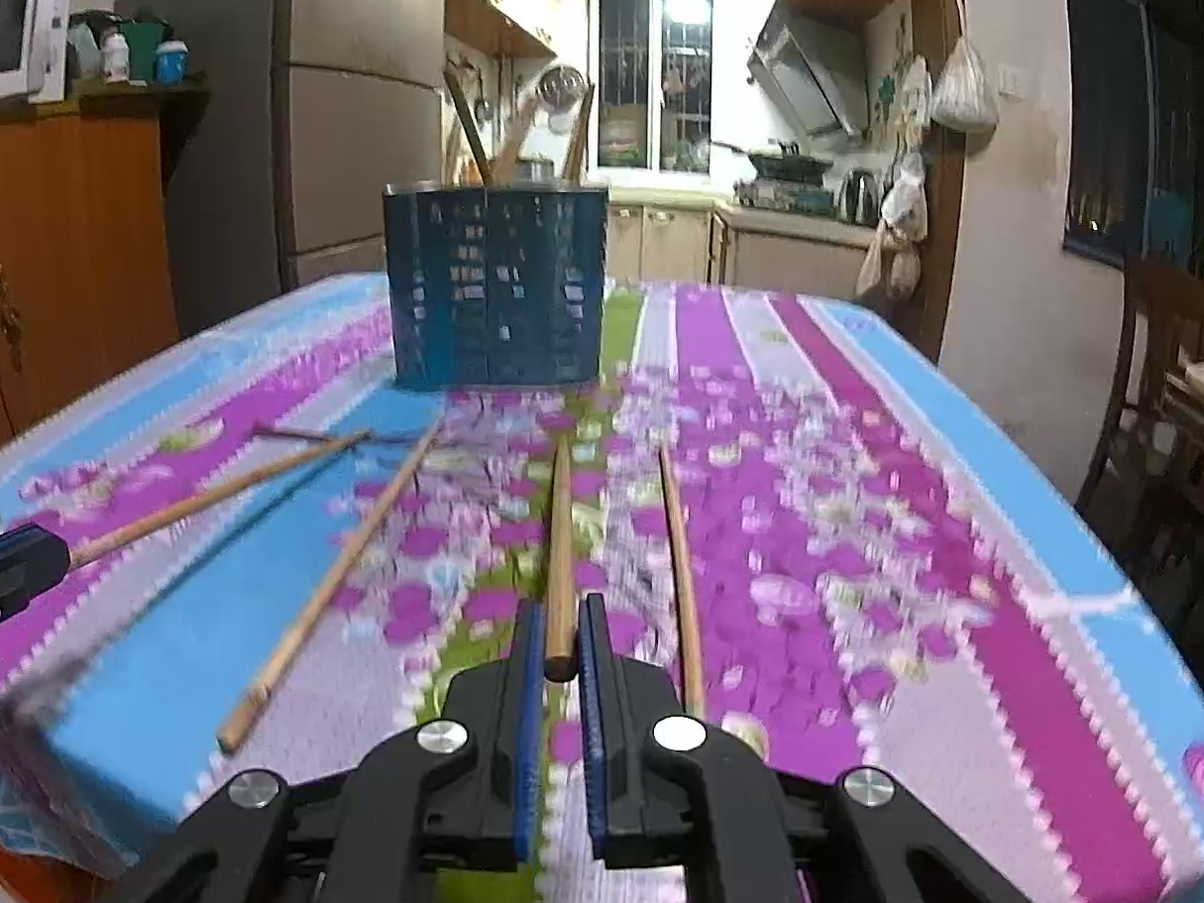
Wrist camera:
<question>The tall refrigerator never gets reached by a sideways scan starting at the image centre if the scan goes which way, right or left?</question>
<answer>right</answer>
<question>If this photo were printed on thin paper and viewed from the front, which side would the tall refrigerator be on, left or right?</question>
<answer>left</answer>
